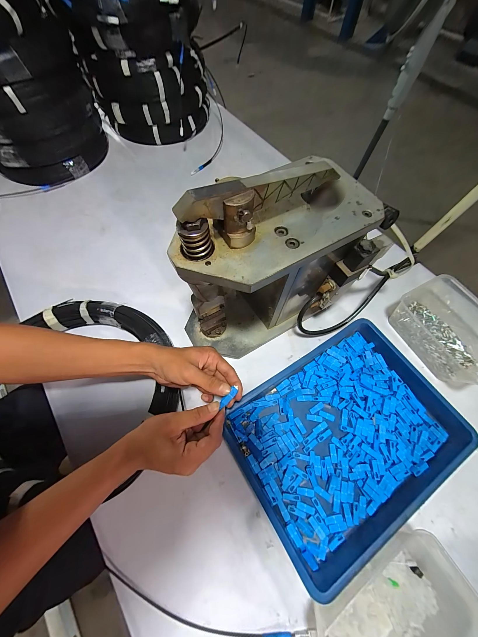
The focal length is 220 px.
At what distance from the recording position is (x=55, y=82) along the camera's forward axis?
0.456 metres

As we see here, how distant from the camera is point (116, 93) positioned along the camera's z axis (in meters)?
0.566

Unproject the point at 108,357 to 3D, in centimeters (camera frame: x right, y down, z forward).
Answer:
(-17.7, 5.3, 30.6)

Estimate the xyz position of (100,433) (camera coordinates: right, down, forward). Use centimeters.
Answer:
(-21.3, 17.7, 34.6)

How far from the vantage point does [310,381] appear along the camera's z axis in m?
0.377

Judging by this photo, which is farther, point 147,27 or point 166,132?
point 166,132

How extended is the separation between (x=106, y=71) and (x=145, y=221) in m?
0.356

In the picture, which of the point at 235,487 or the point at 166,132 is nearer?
the point at 235,487

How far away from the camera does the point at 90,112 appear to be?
556 mm

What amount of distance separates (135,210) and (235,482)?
0.613m

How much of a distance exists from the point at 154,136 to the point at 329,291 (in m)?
0.674

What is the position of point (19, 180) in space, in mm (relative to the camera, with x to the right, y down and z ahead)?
(-546, -342, 558)

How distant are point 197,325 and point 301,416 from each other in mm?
235

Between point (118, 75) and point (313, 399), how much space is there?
0.838 meters

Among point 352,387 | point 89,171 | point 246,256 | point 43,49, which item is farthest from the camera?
point 89,171

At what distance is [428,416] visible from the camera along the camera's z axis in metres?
0.365

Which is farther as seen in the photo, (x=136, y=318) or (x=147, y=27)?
(x=147, y=27)

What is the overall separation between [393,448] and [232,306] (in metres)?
0.343

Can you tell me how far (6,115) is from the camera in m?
0.454

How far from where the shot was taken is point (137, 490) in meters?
0.307

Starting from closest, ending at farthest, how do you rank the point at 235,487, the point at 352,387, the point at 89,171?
the point at 235,487 → the point at 352,387 → the point at 89,171

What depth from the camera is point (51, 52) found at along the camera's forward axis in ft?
1.419

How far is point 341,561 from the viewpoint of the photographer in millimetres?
277
